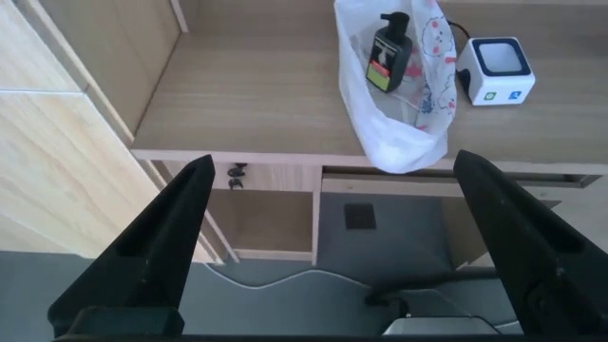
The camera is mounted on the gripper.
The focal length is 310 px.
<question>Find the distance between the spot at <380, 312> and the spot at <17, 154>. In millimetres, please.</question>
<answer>Measured point to point, the spot at <380, 312> and the spot at <17, 154> are 999 mm apart.</answer>
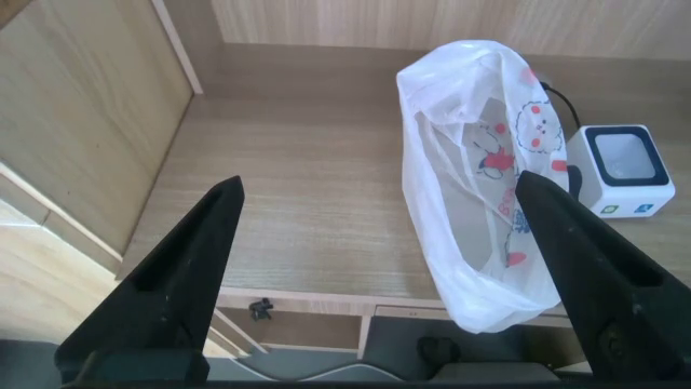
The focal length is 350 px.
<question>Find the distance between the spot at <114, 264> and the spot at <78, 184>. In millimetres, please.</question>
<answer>Measured point to point, the spot at <114, 264> and the spot at <78, 184> are 114 mm apart.</answer>
